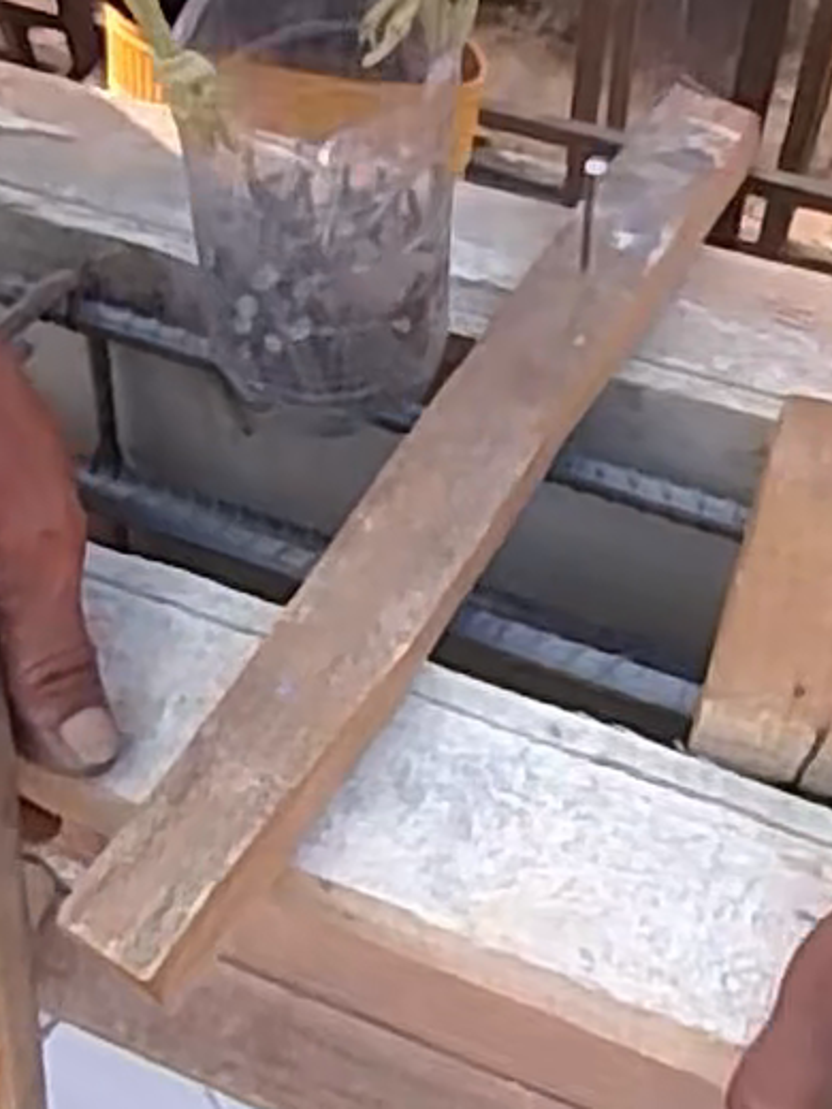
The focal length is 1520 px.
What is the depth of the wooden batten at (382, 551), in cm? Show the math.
Opposite edges: (742, 110), (115, 963)
Physical size ≈ 28.4 cm
Size in the image = √((742 - 115)² + (963 - 110)²) = 1059 px
Depth = focal length × physical size / size in the image = 1520 × 28.4 / 1059 = 40.8 cm
